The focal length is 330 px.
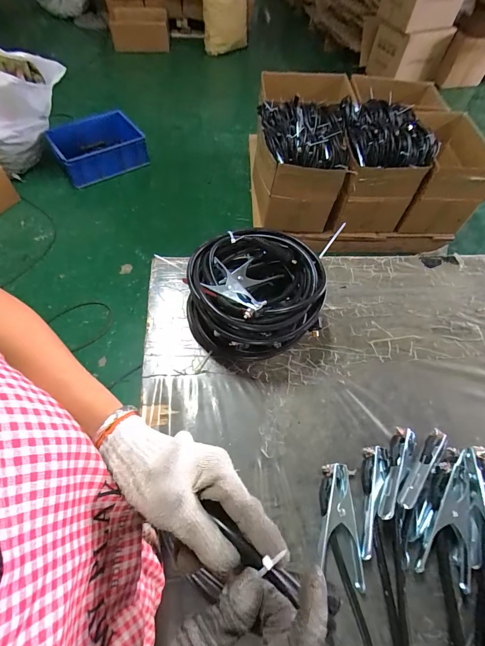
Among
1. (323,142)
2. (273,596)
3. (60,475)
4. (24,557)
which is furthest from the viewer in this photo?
(323,142)

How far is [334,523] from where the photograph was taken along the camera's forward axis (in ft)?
1.36

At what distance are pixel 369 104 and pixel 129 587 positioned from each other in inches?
61.07

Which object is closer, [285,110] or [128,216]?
[285,110]

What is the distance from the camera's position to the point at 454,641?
372 millimetres

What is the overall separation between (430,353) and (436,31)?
2154 millimetres

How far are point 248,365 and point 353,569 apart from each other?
0.965ft

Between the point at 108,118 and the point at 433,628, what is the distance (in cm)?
233.0

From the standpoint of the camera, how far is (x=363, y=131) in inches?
46.90

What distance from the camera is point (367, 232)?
5.016 feet

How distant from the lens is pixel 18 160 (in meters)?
1.87

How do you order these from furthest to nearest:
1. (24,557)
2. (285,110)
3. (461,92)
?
(461,92), (285,110), (24,557)

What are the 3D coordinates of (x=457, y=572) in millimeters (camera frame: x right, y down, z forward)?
(264, 307, 406)

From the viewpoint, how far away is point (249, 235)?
53.7 centimetres

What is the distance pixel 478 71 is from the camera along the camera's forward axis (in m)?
1.97

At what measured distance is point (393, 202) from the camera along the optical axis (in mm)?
1372

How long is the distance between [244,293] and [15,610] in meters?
0.38

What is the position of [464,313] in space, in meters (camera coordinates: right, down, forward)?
(0.407, -0.018, 0.606)

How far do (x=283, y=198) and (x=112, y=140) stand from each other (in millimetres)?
1187

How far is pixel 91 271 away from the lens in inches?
62.52

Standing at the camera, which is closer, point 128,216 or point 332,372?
point 332,372

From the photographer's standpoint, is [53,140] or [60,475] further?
[53,140]

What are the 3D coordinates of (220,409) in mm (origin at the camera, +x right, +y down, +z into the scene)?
(-34, 131, 500)
